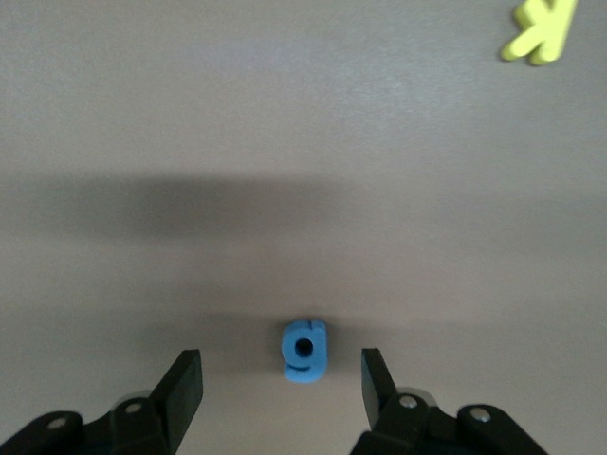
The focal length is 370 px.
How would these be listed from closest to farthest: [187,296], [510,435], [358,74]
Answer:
[510,435]
[358,74]
[187,296]

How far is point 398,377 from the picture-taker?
0.671ft

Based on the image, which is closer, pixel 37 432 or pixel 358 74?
pixel 37 432

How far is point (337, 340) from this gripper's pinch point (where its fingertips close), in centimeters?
4.5

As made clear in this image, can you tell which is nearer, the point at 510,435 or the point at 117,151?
the point at 510,435

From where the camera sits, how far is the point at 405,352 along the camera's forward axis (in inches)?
7.91

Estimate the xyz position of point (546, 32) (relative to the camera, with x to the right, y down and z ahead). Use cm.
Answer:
(10.4, -8.5, 15.7)

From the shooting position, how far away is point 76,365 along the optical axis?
7.88 inches

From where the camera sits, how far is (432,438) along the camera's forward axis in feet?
0.332

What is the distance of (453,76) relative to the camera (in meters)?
0.168

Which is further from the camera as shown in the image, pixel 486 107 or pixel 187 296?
pixel 187 296

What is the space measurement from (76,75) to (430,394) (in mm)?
243

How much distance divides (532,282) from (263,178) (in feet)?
0.493

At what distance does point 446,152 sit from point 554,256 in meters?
0.081

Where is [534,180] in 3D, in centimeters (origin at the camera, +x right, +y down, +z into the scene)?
(11.3, -2.4, 17.9)

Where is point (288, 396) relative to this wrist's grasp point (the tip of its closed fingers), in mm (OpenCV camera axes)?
(1, 35, 43)

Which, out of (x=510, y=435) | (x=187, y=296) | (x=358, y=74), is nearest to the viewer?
(x=510, y=435)

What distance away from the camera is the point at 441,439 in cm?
10.1

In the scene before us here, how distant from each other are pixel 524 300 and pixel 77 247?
23.4 cm

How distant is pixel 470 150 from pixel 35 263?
225 mm

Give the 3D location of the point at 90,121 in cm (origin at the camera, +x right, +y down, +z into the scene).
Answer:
(-10.0, -5.0, 17.0)

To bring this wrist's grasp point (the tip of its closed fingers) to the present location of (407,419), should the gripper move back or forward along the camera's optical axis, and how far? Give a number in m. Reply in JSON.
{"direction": "back", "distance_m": 0.061}

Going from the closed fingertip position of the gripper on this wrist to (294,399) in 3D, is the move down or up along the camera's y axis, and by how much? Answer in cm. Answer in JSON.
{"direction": "down", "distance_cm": 3.7}

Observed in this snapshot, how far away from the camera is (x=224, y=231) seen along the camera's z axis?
0.602 feet

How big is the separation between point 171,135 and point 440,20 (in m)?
0.133

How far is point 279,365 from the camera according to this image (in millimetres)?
202

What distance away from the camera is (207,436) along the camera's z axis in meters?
0.212
